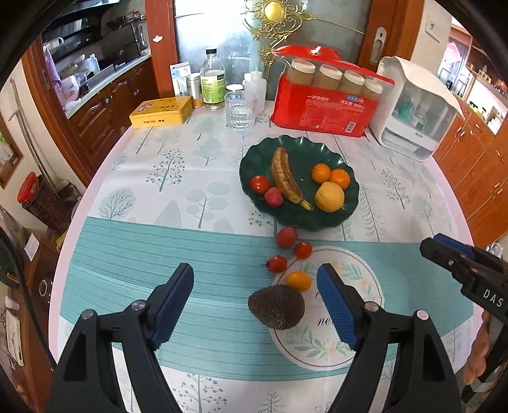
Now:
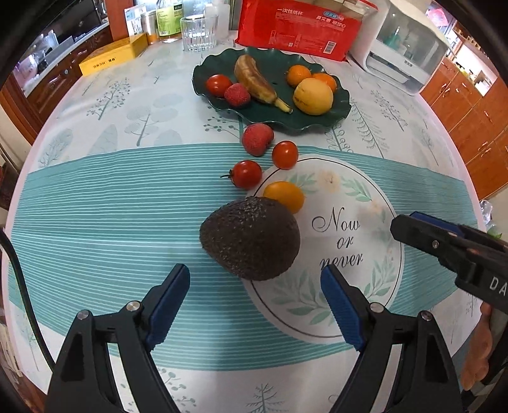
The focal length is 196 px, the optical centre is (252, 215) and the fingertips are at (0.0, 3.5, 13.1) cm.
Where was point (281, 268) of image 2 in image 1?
[292, 322]
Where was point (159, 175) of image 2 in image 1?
[215, 255]
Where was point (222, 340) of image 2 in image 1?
[250, 362]
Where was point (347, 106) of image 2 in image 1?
[356, 200]
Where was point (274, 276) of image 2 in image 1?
[288, 327]
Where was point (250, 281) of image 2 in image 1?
[273, 329]
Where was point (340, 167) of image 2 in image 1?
[341, 255]
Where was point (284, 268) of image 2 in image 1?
[294, 323]
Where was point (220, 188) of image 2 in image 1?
[258, 270]
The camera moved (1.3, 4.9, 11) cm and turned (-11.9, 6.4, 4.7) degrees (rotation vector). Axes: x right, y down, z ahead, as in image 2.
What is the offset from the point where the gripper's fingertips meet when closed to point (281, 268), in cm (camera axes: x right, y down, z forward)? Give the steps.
In image 1: (292, 322)
Lens distortion: too large to triangulate
Estimated depth ≈ 12.8 cm
Right of the camera = (x - centre x) × depth / focal length = (281 - 252) × 12.8 / 196 = 1.9 cm
Down from the camera = (y - centre y) × depth / focal length = (268 - 215) × 12.8 / 196 = 3.5 cm
From the fingertips = (right, down, depth) - fingertips = (1.9, 3.5, 12.8) - (0.0, 3.5, 13.1) = (1.9, 0.0, -0.3) cm
Between the fingers? yes
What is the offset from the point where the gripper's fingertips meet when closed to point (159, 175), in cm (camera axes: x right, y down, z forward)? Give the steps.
In image 1: (215, 255)
Lens distortion: too large to triangulate
Estimated depth ≈ 18.4 cm
Right of the camera ≈ -9.8 cm
Down from the camera ≈ -4.2 cm
From the fingertips = (right, down, depth) - fingertips = (-9.8, -4.2, 18.4) - (0.0, 3.5, 13.1) = (-9.8, -7.7, 5.3) cm
Between the fingers? no
